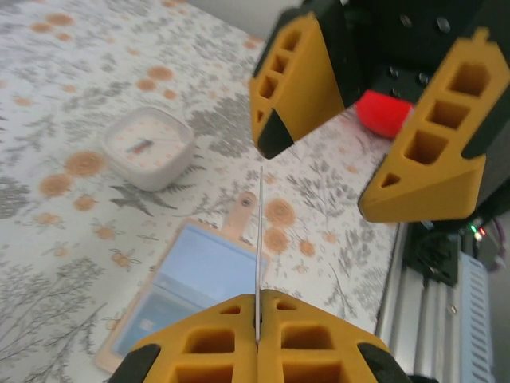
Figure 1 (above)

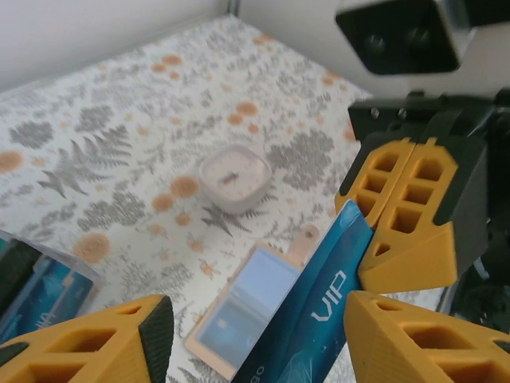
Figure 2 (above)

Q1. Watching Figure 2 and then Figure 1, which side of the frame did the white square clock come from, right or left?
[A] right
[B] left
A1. [A]

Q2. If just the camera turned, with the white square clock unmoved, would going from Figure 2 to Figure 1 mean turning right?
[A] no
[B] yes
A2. [B]

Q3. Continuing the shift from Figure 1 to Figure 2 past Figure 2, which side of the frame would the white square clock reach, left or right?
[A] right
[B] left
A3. [A]

